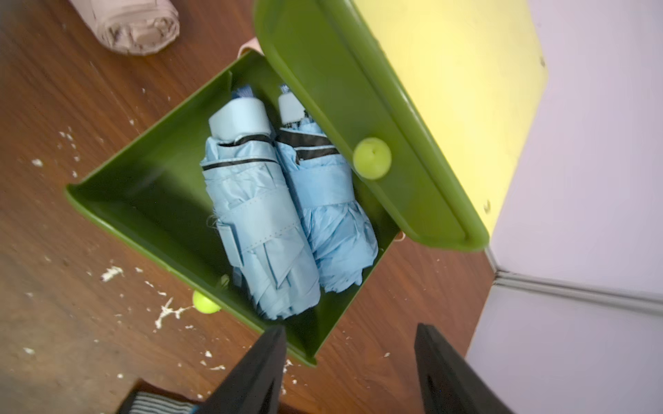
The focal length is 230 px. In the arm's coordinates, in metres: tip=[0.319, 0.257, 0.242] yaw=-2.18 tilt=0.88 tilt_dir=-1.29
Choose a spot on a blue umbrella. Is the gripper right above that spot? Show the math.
Blue umbrella: at (259, 225)
Where the gripper would land: (258, 298)
Offset right in the picture: about -0.007 m
Offset up in the picture: about 0.050 m
Picture right, in the arm's axes = (cos(yaw), sin(yaw)) = (cos(-2.18), sin(-2.18)) = (-0.572, -0.820)
Picture up, in the arm's axes = (-sin(yaw), cos(yaw)) = (0.820, -0.572)
Move = offset right * picture right + offset up * picture up = -0.007 * (-0.572, -0.820) + 0.050 * (0.820, -0.572) = (0.045, -0.023) m
New position = tip + move = (0.319, 0.257) + (0.045, -0.023) = (0.364, 0.234) m
Distance to move = sqrt(0.045^2 + (-0.023)^2) = 0.051 m
Lined up (within 0.02 m)? 0.051 >= 0.02, so no
